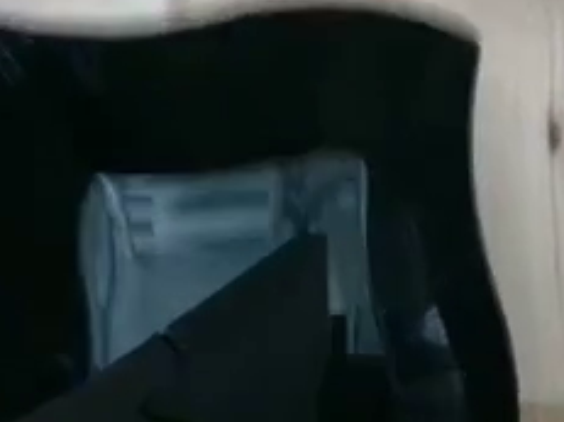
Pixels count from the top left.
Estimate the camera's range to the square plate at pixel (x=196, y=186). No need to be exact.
6 inches
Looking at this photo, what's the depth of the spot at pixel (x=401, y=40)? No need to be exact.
6 inches
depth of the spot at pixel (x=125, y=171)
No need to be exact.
6 inches
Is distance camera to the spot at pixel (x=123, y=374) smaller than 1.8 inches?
No
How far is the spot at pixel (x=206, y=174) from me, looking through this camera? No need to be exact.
6 inches
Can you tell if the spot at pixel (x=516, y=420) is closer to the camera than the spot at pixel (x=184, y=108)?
Yes
